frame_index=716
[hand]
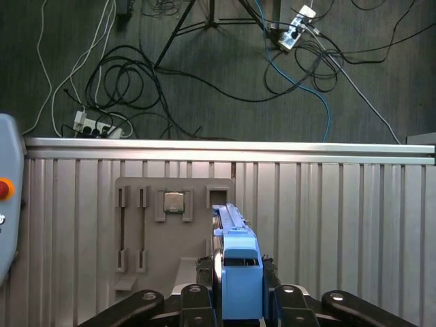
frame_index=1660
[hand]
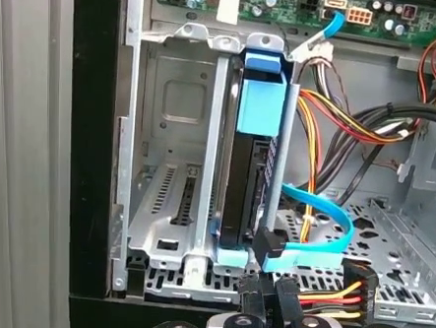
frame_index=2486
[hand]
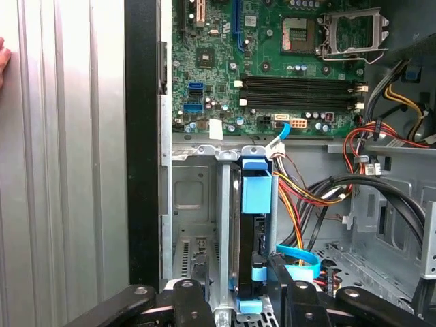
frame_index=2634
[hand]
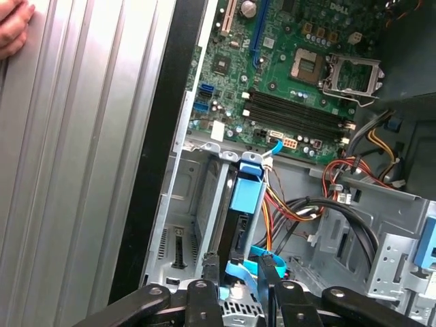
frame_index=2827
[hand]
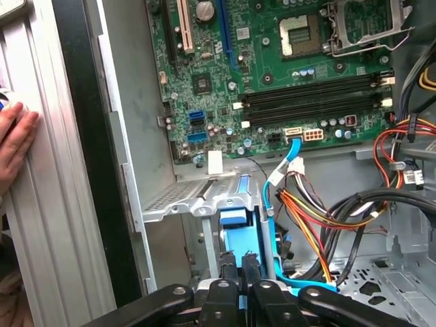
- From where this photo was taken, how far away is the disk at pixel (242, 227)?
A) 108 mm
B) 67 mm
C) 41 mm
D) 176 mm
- D
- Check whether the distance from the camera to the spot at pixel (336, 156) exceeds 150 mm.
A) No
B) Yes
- B
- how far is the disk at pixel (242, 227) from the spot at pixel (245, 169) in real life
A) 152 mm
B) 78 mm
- A
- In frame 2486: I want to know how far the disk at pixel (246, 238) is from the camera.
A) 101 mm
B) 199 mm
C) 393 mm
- B
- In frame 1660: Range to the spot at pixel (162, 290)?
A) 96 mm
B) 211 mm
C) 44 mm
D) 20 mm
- B
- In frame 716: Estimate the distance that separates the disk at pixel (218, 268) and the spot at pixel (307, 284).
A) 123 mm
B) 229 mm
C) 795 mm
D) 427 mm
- D
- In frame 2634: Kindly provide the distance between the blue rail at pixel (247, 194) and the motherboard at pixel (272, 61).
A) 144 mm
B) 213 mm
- B
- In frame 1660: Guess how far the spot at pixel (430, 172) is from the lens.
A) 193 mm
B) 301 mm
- B
